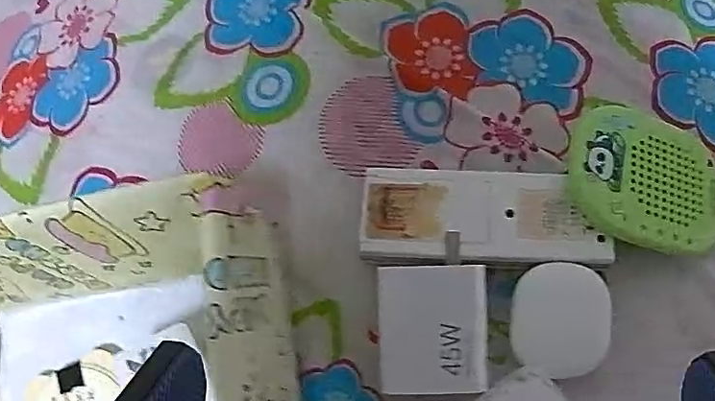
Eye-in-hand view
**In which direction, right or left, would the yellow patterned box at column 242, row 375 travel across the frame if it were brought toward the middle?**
Right.

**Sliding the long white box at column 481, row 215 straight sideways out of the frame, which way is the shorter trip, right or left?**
Right.

